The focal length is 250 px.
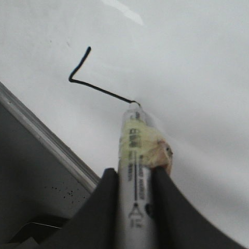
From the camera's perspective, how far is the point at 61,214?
1.107 m

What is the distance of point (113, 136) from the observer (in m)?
0.213

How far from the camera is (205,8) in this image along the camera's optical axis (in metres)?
0.146

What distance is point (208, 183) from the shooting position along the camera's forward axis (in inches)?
7.08

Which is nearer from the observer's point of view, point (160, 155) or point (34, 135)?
point (160, 155)

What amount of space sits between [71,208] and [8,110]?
920 mm

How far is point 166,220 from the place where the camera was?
0.246ft

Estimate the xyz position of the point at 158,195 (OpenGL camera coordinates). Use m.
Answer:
(0.012, -0.025, -0.090)

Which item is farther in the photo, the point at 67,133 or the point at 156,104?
the point at 67,133

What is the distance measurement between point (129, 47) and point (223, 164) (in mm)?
104

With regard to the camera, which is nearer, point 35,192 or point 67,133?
point 67,133

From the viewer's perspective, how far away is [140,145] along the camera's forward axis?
0.371ft

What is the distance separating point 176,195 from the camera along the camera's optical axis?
3.48 inches

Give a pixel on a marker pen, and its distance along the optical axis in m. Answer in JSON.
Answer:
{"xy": [134, 156], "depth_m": 0.108}

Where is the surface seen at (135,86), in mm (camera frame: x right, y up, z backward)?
(8, 28, -188)

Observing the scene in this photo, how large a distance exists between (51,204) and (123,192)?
1.122 m

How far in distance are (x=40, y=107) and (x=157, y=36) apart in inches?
5.53

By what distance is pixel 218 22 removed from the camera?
0.473 ft
